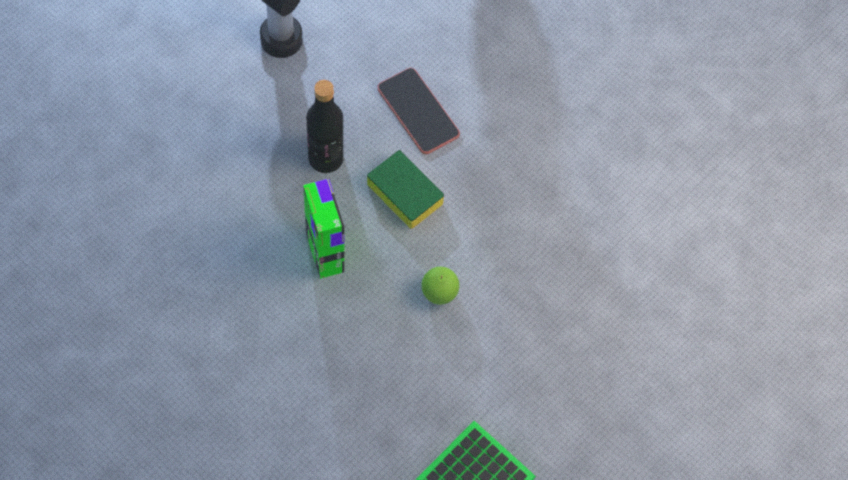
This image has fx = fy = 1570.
The box located at (324, 228) — depth?
around 7.9 ft
Does the sponge located at (405, 189) sit beyond the 15 ft mark from the camera? True or false?
false
Estimate depth: the phone located at (418, 111).
around 8.8 ft
Given 20 ft, is the bottle located at (325, 130) nearer the camera than that? True or false?
true
